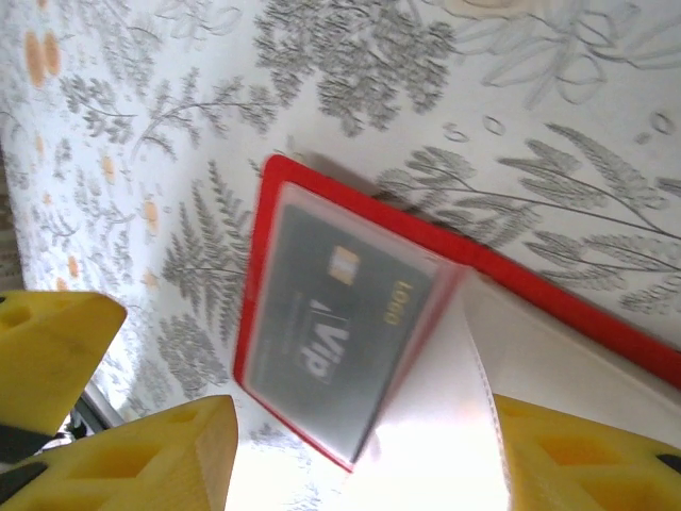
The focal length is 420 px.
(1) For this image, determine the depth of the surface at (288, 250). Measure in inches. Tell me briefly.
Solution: It's 5.6 inches away.
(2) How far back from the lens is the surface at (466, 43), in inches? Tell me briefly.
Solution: I'd estimate 4.1 inches.
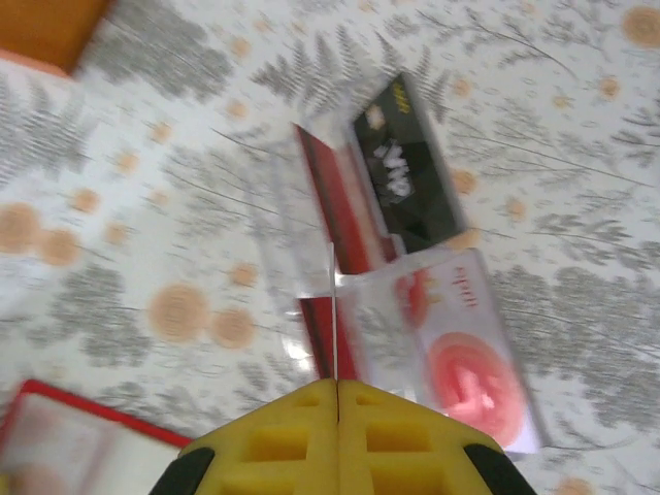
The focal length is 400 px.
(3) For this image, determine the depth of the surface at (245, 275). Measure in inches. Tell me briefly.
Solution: It's 11.5 inches away.
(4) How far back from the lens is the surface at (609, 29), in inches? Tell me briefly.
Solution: I'd estimate 12.9 inches.
